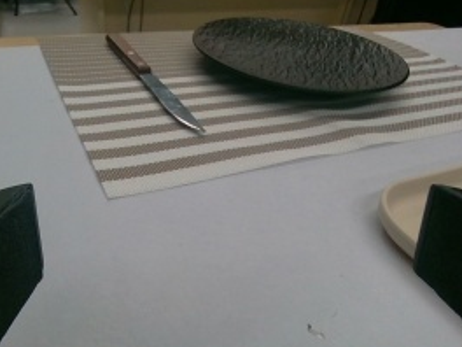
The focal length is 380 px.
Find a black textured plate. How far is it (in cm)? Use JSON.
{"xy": [296, 55], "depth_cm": 40.0}
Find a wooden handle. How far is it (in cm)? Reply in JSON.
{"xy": [121, 46], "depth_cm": 37.0}
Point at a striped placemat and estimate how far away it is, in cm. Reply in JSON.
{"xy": [270, 125], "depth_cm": 28.9}
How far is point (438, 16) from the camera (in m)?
1.23
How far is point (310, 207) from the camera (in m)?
0.21
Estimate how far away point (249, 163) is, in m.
0.24
